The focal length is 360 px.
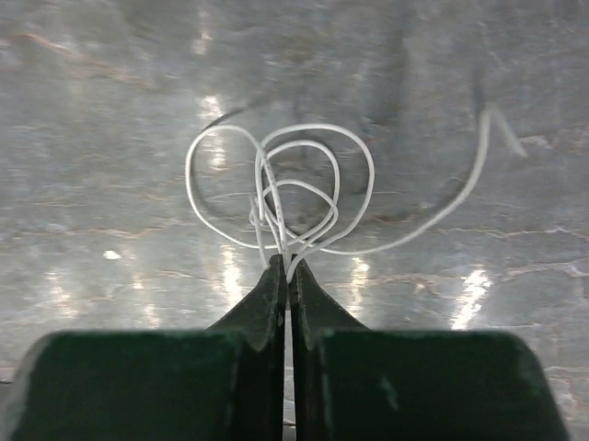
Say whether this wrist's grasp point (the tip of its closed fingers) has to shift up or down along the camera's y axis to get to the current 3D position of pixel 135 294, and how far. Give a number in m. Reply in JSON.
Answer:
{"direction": "down", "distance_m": 0.024}

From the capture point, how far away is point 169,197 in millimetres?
162

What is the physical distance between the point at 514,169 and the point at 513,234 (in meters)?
0.03

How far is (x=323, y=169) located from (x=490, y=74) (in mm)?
65

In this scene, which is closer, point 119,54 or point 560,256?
point 119,54

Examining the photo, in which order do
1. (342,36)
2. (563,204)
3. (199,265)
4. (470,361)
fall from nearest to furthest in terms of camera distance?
(470,361) < (342,36) < (563,204) < (199,265)

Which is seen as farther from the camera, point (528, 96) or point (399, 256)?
point (399, 256)

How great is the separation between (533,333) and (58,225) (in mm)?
247

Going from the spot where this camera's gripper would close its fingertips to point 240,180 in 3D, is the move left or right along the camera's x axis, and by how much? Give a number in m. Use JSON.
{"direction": "left", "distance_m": 0.020}

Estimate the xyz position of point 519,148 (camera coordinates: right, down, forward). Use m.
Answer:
(0.082, -0.026, 0.128)

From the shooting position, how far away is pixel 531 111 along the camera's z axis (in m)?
0.12

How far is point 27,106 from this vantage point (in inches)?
5.72

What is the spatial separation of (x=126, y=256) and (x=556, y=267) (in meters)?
0.20

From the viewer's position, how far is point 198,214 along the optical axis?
6.46 inches

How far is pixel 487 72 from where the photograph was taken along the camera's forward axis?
11.6 centimetres

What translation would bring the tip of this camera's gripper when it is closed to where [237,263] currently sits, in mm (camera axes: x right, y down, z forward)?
(-25, 3, 30)

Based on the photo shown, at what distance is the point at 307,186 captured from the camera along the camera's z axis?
14.7 centimetres

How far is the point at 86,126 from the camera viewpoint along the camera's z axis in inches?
5.79

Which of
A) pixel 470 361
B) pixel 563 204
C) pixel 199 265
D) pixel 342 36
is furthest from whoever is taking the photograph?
pixel 199 265

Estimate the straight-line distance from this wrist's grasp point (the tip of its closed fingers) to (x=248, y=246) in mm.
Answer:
30

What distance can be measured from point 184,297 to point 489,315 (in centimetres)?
15.9

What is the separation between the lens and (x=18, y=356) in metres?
0.26

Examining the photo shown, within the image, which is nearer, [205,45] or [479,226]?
[205,45]

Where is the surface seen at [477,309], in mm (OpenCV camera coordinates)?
(90, 43, 175)

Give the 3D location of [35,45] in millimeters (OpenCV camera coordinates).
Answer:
(-95, -65, 131)

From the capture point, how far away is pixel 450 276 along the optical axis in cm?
16.5

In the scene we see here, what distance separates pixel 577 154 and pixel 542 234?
0.116 feet
